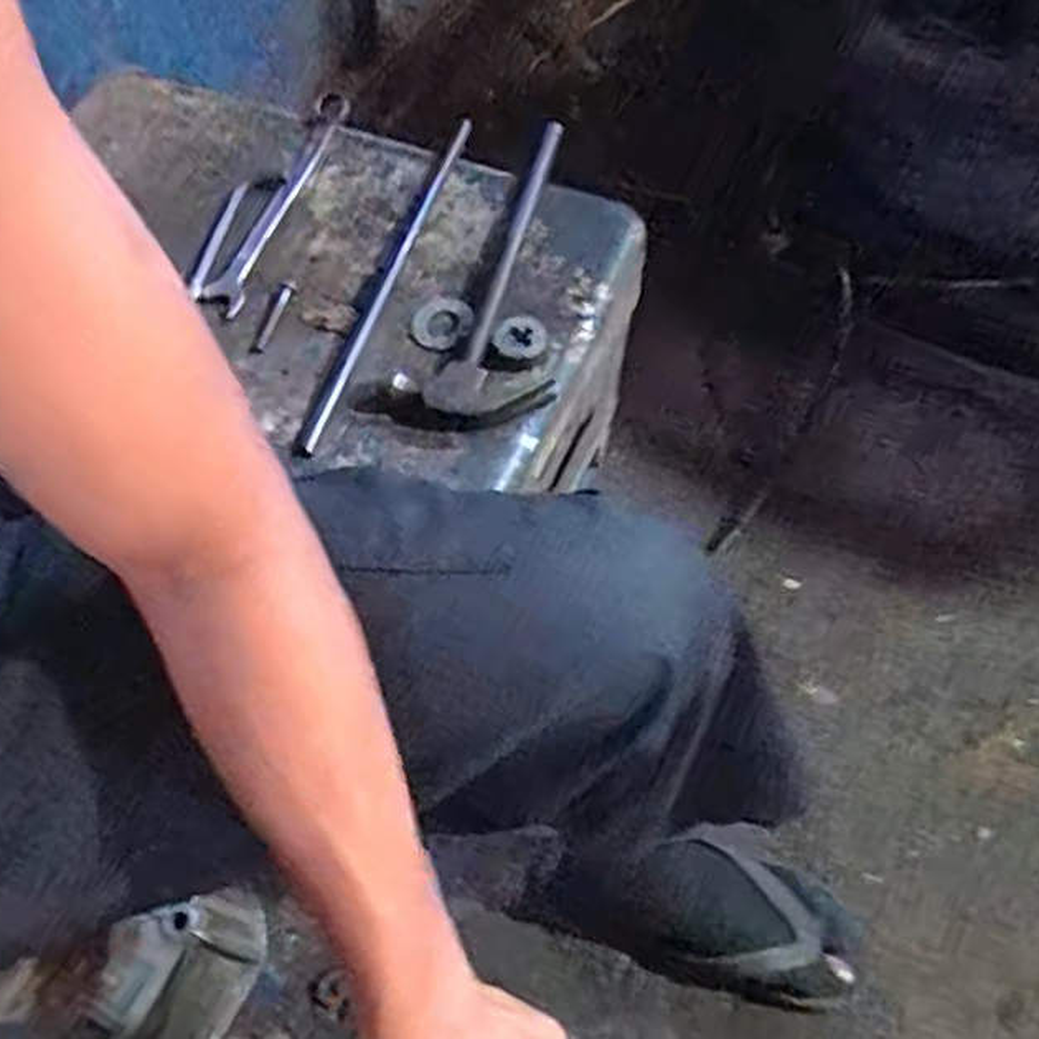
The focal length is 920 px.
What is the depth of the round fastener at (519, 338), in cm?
61.2
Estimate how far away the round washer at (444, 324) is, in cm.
63.9
